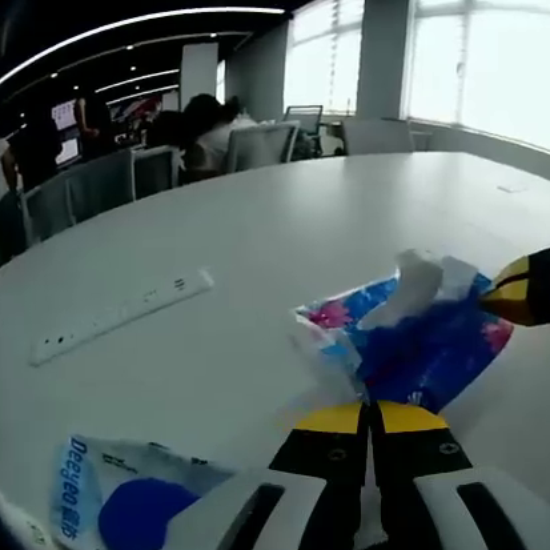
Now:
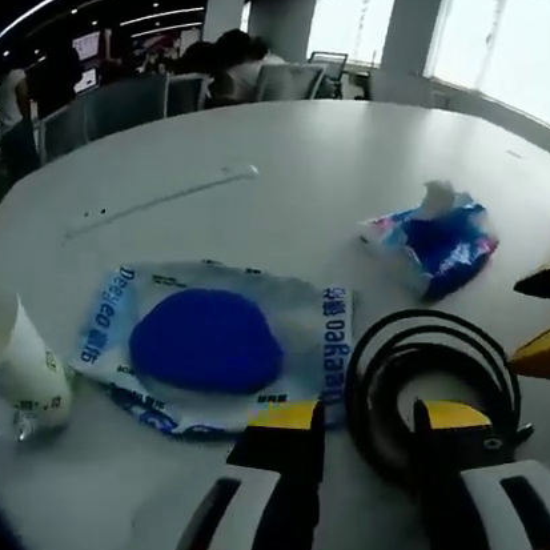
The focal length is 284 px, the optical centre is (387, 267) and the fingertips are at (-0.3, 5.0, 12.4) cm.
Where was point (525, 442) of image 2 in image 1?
out of view
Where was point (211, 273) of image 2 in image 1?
[156, 459]
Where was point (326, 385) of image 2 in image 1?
out of view
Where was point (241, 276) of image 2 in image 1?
[186, 466]
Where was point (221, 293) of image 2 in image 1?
[170, 488]
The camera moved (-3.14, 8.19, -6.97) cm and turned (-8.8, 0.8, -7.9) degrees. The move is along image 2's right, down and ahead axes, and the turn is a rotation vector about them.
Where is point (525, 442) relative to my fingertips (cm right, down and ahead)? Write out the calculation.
Same point in image 1: out of view, so can't triangulate
Estimated depth ≈ 15.5 cm
Right of the camera ≈ 9.7 cm
Down from the camera ≈ 12.4 cm
From the fingertips = (right, down, depth) − fingertips = (9.7, 12.4, 15.5) − (-0.3, 5.0, 12.4) = (10.0, 7.4, 3.1) cm
Between the fingers? no
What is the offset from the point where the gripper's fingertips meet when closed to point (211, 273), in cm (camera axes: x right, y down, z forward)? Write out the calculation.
Same point in image 1: (156, 459)
Lens distortion: too large to triangulate
Estimated depth ≈ 19.0 cm
Right of the camera ≈ -13.7 cm
Down from the camera ≈ 0.5 cm
From the fingertips = (right, down, depth) − fingertips = (-13.7, 0.5, 19.0) − (-0.3, 5.0, 12.4) = (-13.4, -4.5, 6.6) cm
Between the fingers? no
